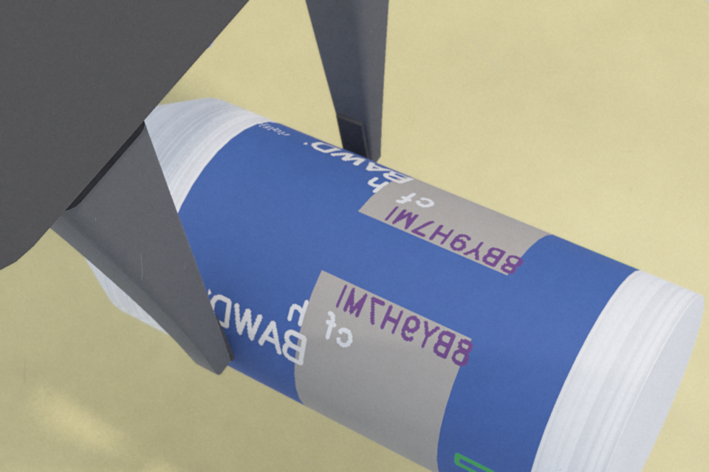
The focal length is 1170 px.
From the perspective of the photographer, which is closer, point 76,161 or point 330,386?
point 76,161

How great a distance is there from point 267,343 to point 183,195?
0.043 m

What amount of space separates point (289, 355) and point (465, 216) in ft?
0.175

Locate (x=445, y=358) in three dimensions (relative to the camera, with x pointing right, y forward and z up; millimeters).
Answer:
(20, 257, -27)

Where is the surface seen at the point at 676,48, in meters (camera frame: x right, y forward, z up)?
(0.124, 0.449, 0.072)

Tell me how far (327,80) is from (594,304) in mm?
92

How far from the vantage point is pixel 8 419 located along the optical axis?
0.399 m

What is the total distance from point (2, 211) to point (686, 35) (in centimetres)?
33.6

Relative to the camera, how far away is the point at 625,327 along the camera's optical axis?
24.9 centimetres

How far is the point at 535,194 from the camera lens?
1.403 feet

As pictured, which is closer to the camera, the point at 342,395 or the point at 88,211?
the point at 88,211

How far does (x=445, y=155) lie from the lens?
0.433m

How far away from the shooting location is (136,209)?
0.717ft

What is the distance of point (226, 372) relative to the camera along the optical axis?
40.4 cm

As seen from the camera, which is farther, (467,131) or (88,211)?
(467,131)

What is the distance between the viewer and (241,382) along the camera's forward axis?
403 millimetres

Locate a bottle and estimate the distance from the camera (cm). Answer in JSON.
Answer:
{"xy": [417, 304], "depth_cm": 26.1}

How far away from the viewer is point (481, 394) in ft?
0.831
